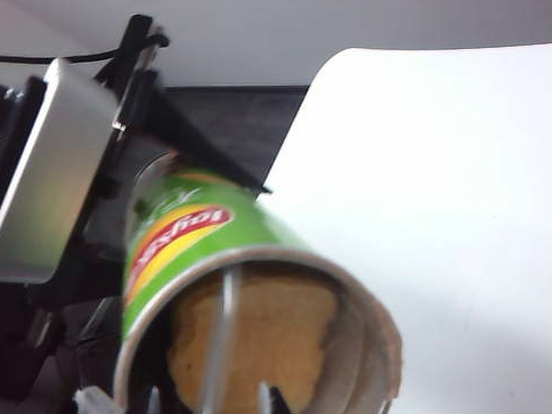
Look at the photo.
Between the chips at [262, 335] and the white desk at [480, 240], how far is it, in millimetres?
Going straight from the white desk at [480, 240] to the chips at [262, 335] covers 302 millimetres.
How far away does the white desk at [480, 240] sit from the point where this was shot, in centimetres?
The white desk at [480, 240] is at a depth of 40.6 centimetres.
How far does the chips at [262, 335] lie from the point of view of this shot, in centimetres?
Relative to the camera, the chips at [262, 335] sits at a depth of 15.1 centimetres.
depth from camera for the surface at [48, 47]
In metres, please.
The range from the camera to the surface at [48, 47] is 2.645 metres.
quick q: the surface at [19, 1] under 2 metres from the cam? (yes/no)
No.
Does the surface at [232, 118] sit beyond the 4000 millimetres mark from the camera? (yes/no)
No.
